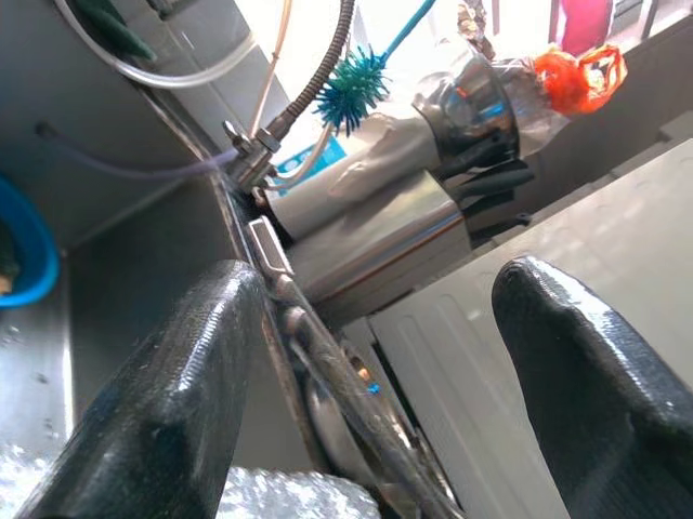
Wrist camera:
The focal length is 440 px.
Q1. The spot at x=587, y=425 — depth in m?
A1. 0.066 m

Q2. What's the depth of the spot at x=230, y=361 in this frame in m?
A2. 0.076 m

Q3. camera to the spot at x=23, y=292 distance pls
(in m)
A3. 0.403 m

Q4. depth of the spot at x=296, y=247
(in m)
A4. 0.564 m

